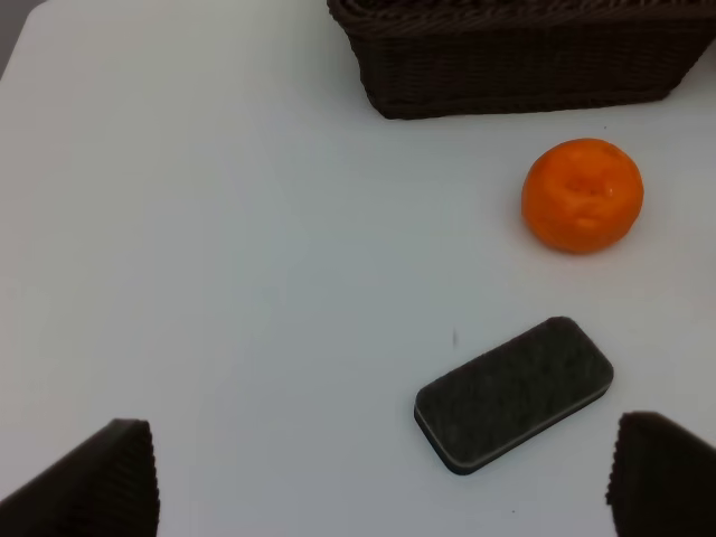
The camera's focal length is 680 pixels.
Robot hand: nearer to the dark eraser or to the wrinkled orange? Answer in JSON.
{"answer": "dark eraser"}

